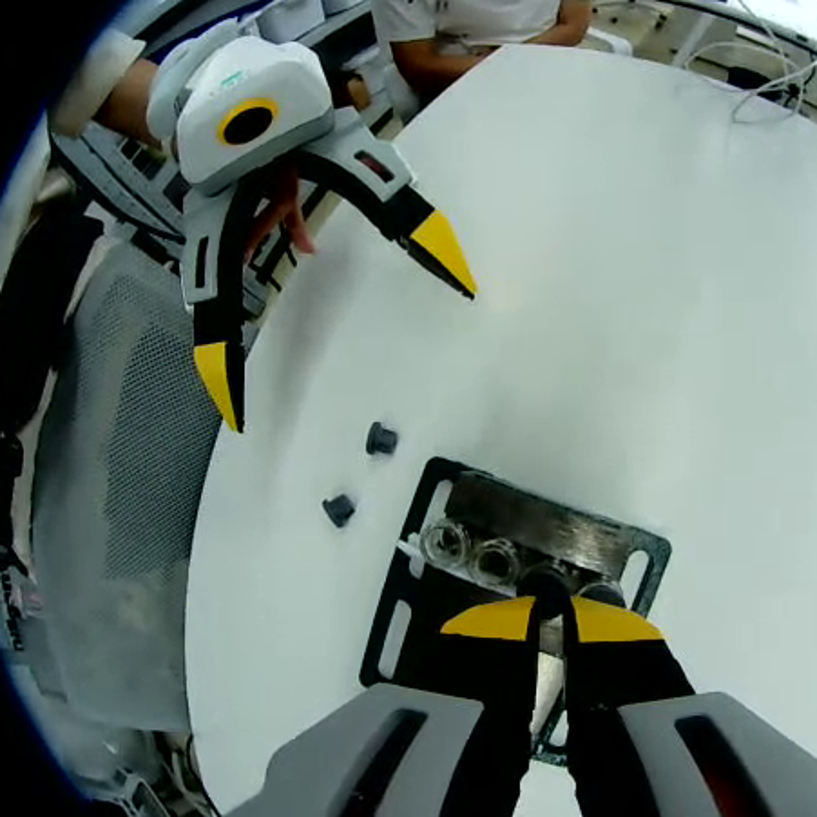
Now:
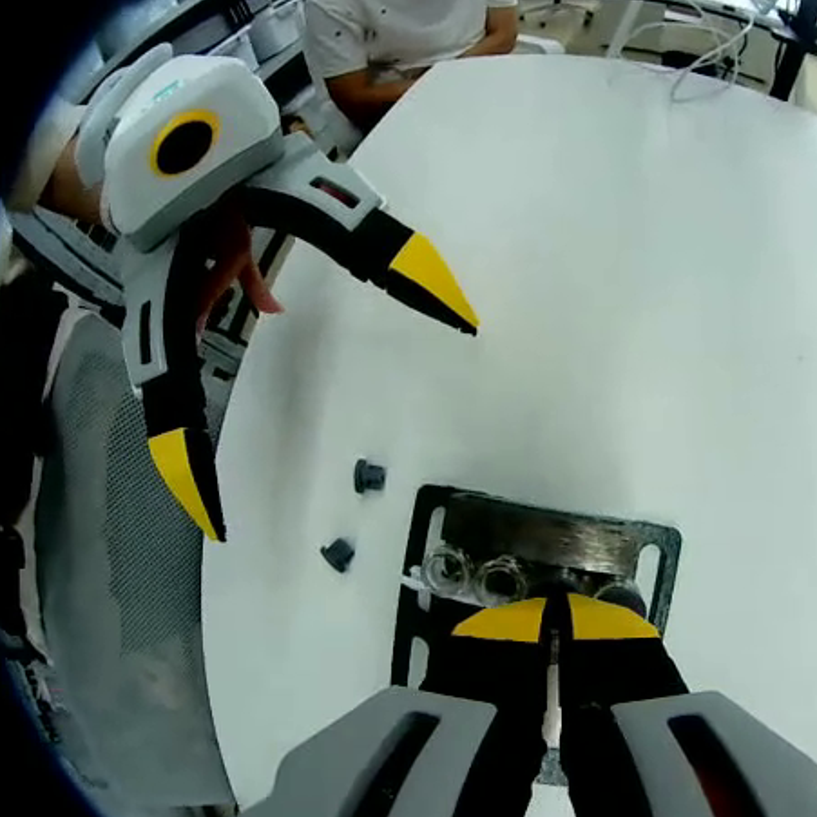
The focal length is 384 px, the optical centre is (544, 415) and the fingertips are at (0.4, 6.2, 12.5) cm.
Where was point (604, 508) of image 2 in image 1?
[603, 508]
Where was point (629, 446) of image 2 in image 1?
[635, 453]
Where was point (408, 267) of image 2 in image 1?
[425, 239]
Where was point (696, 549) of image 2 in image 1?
[685, 562]
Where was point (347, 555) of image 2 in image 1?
[347, 512]
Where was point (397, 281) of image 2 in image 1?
[416, 247]
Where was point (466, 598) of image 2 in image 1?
[459, 572]
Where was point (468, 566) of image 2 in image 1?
[465, 542]
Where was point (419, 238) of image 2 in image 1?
[439, 216]
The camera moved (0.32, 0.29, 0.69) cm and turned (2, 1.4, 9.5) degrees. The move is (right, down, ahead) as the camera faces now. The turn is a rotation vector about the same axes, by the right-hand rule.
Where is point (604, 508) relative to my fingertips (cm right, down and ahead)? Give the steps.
Match in image 1: (603, 508)
Lens distortion: small
Without the rotation = (603, 508) rotated by (-2, -1.4, -9.5) degrees = (610, 512)
Parallax in x = 610 - 604 = 6 px, too small to triangulate
Depth by eye ~ 18.9 cm
Right of the camera = (x - centre x) * depth / focal length = (604 - 544) * 18.9 / 384 = 3.0 cm
Down from the camera = (y - centre y) * depth / focal length = (508 - 415) * 18.9 / 384 = 4.6 cm
Offset = (right, down, depth) - fingertips = (3.0, 4.6, 18.9) - (0.4, 6.2, 12.5) = (2.6, -1.6, 6.4) cm
If I closed now, would that point be between the fingertips? no
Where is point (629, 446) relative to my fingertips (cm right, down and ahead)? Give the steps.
Match in image 1: (635, 453)
Lens distortion: small
Without the rotation = (635, 453) rotated by (-2, -1.4, -9.5) degrees = (632, 452)
Parallax in y = 452 - 446 = 6 px, too small to triangulate
Depth by eye ~ 19.6 cm
Right of the camera = (x - centre x) * depth / focal length = (629 - 544) * 19.6 / 384 = 4.3 cm
Down from the camera = (y - centre y) * depth / focal length = (446 - 415) * 19.6 / 384 = 1.6 cm
Offset = (right, down, depth) - fingertips = (4.3, 1.6, 19.6) - (0.4, 6.2, 12.5) = (3.9, -4.6, 7.1) cm
If I closed now, would that point be between the fingertips? no
